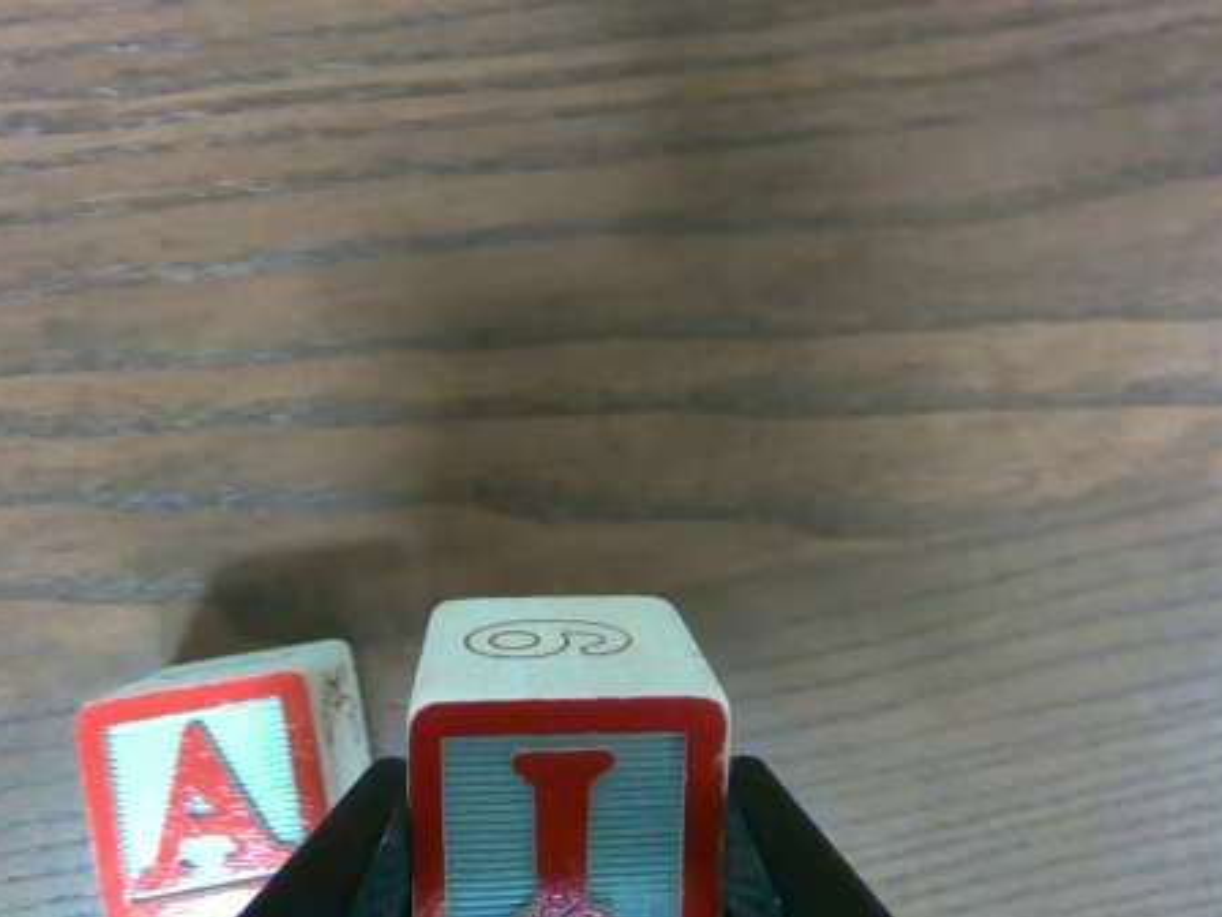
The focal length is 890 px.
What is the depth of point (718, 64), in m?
0.149
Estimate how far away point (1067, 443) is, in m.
0.150
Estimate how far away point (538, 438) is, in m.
0.145
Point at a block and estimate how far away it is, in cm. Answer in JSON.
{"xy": [568, 708], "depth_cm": 8.0}
